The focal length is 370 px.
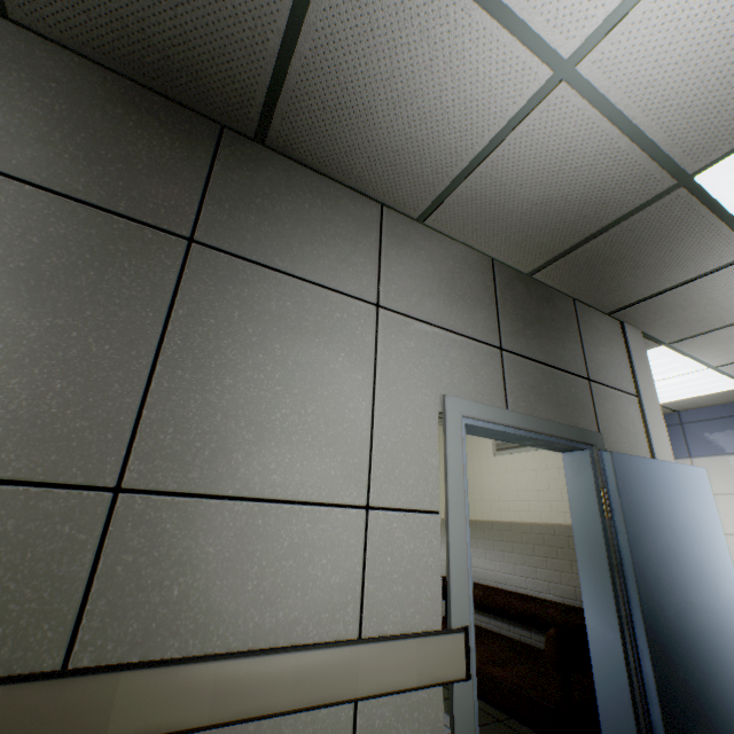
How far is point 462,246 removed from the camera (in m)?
2.48

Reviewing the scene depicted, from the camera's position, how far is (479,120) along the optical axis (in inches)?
66.9

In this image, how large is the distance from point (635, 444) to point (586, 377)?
0.65m

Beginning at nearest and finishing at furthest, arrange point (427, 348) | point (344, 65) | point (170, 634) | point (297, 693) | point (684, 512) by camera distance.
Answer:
point (170, 634), point (297, 693), point (344, 65), point (427, 348), point (684, 512)

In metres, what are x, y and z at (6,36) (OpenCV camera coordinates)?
(-1.41, -1.29, 1.43)

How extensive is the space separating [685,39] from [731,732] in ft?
11.3

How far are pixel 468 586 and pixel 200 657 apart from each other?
111 centimetres

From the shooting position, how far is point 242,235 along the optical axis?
168 centimetres

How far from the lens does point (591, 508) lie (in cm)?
236

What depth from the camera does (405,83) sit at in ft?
5.15

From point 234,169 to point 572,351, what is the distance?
2.54m

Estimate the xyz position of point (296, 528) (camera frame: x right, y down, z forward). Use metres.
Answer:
(-0.27, 0.62, 1.40)

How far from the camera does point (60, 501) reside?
3.60ft

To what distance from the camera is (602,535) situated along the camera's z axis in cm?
227

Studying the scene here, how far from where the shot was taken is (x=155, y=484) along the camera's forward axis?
1.23 metres

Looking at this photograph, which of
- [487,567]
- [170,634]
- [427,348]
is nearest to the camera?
[170,634]

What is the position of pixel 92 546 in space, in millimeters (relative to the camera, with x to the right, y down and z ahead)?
(-824, 539, 1102)

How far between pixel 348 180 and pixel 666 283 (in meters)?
2.47

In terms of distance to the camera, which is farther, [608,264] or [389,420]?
[608,264]

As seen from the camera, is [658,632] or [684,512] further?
[684,512]

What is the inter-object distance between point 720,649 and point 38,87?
4.51m

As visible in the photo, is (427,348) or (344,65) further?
(427,348)

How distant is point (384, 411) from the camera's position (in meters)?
1.76
